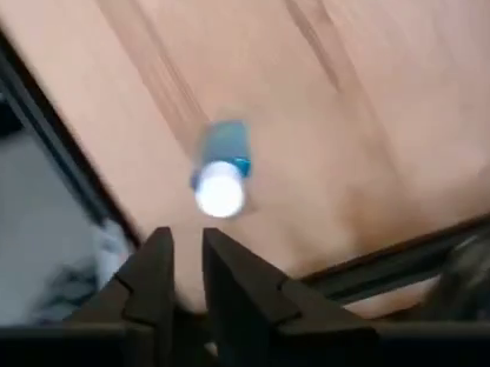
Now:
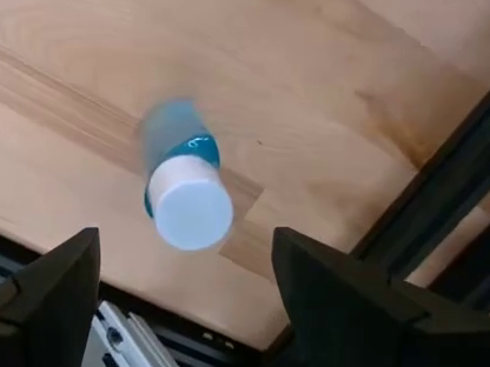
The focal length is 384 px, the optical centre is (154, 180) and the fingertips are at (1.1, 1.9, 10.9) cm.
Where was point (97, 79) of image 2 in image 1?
[200, 84]
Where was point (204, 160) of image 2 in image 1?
[239, 172]
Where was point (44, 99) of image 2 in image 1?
[160, 76]
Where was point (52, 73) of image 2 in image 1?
[175, 62]
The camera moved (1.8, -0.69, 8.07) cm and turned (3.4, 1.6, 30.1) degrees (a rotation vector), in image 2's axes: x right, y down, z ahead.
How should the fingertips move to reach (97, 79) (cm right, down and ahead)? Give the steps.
In image 1: (200, 84)
Lens distortion: small
With the camera's turn undone = (200, 84) rotated by (-3.4, -1.6, -30.1) degrees = (141, 100)
Shift in x = 141 − 97 = 44 px
Pixels from centre = 141 − 154 = -13 px
Depth = (focal length × move right − pixels from centre × move ahead) / shift = (384 × 1.8 − (-13) × 8.07) / 44 = (691.2 − (-104.91)) / 44 = 796.11 / 44 = 18.1 cm
Right of the camera = (x − centre x) × depth / focal length = (97 − 154) × 18.1 / 384 = -2.7 cm
Down from the camera = (y − centre y) × depth / focal length = (79 − 180) × 18.1 / 384 = -4.8 cm
From the fingertips = (right, down, depth) − fingertips = (-2.7, -4.8, 18.1) − (1.1, 1.9, 10.9) = (-3.8, -6.7, 7.2) cm
If I closed now, would that point be between the fingertips? no
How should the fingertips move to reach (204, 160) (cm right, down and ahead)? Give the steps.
In image 1: (239, 172)
Lens distortion: small
With the camera's turn undone = (239, 172) rotated by (-3.4, -1.6, -30.1) degrees = (219, 155)
Shift in x = 219 − 204 = 15 px
Pixels from centre = 219 − 154 = 65 px
Depth = (focal length × move right − pixels from centre × move ahead) / shift = (384 × 1.8 − 65 × 8.07) / 15 = (691.2 − 524.55) / 15 = 166.65 / 15 = 11.1 cm
Right of the camera = (x − centre x) × depth / focal length = (204 − 154) × 11.1 / 384 = 1.4 cm
Down from the camera = (y − centre y) × depth / focal length = (160 − 180) × 11.1 / 384 = -0.6 cm
From the fingertips = (right, down, depth) − fingertips = (1.4, -0.6, 11.1) − (1.1, 1.9, 10.9) = (0.3, -2.5, 0.2) cm
If I closed now, would that point be between the fingertips? no
